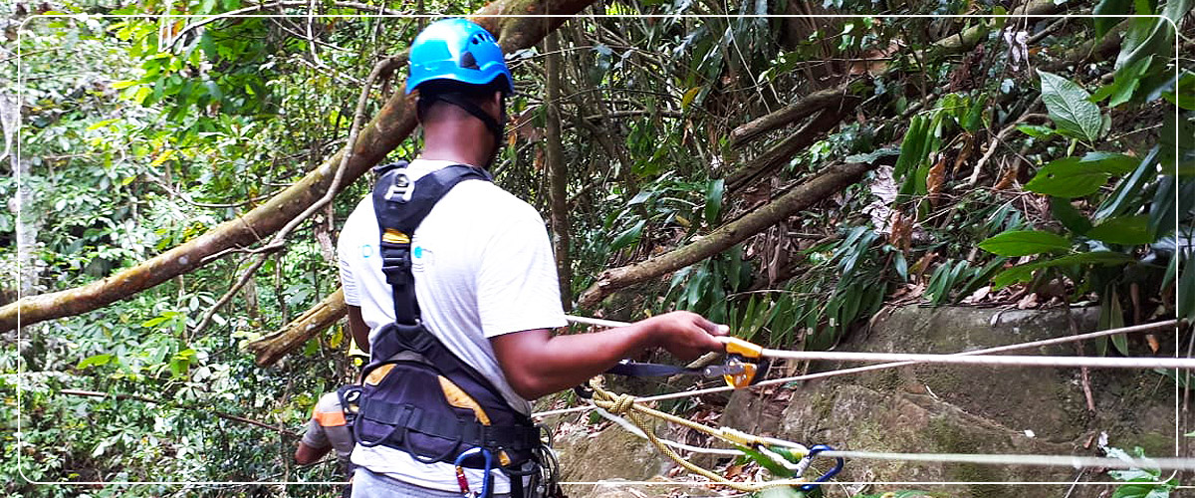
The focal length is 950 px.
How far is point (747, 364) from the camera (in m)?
1.33
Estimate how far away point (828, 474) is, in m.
1.58
